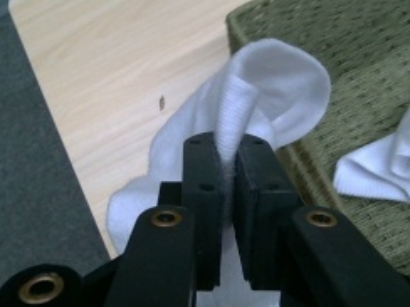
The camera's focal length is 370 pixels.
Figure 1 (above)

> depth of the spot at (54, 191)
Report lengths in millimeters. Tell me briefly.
1031 mm from the camera.
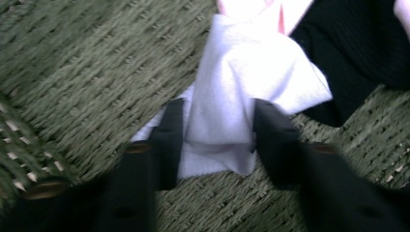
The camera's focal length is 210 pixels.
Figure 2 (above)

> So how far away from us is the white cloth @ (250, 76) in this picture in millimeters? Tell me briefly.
About 95 mm from the camera.
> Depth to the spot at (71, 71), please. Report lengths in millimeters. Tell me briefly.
140 mm from the camera.
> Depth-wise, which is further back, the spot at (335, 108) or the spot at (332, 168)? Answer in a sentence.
The spot at (335, 108) is further away.
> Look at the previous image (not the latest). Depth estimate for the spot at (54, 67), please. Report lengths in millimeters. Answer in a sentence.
Its depth is about 404 mm.
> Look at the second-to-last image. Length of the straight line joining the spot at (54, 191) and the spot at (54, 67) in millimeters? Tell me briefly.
Estimated: 711 mm.
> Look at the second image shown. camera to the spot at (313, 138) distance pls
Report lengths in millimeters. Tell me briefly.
151 mm, roughly.
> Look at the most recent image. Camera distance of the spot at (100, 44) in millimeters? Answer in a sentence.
The camera is 139 mm from the spot at (100, 44).
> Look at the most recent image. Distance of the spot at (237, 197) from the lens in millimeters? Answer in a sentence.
That's 153 mm.
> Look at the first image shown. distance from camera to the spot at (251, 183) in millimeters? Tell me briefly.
87 mm from the camera.
